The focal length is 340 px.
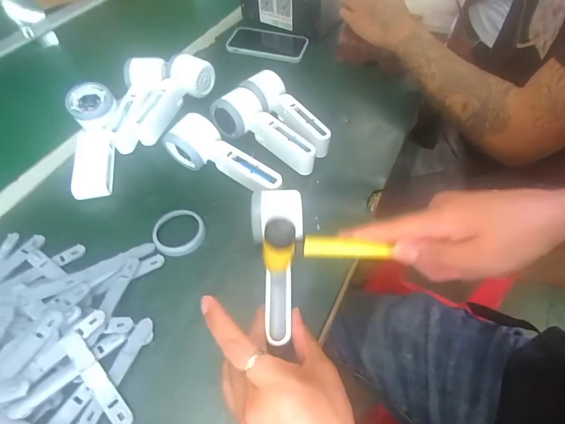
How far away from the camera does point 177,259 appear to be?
15.25 inches

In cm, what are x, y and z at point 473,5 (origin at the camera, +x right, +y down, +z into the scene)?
(60.4, -65.4, 102.5)

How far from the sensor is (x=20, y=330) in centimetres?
32.9

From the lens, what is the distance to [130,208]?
0.44 meters

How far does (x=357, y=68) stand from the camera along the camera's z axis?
0.60m

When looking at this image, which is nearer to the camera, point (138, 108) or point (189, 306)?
point (189, 306)

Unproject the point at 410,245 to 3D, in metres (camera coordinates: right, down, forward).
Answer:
(0.101, 0.026, 0.262)

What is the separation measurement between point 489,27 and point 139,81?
1.05 m

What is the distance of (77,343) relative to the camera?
1.057ft

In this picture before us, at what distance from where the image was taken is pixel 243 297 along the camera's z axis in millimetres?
371

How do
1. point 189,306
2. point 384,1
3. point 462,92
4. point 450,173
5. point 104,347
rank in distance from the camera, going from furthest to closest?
point 450,173 → point 384,1 → point 462,92 → point 189,306 → point 104,347

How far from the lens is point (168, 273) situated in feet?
1.24

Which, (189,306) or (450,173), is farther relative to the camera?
(450,173)

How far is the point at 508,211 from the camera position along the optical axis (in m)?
0.25

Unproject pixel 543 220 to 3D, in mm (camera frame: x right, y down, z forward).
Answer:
(201, 6, 250)

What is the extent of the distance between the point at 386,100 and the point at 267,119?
0.756 feet

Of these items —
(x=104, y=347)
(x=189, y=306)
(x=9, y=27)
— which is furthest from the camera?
(x=9, y=27)

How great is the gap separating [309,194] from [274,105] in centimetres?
15.1

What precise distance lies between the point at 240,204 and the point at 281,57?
0.33m

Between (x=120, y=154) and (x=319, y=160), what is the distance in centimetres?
27.4

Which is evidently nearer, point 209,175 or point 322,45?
point 209,175

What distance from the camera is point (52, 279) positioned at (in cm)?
36.9

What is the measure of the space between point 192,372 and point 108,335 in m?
0.09
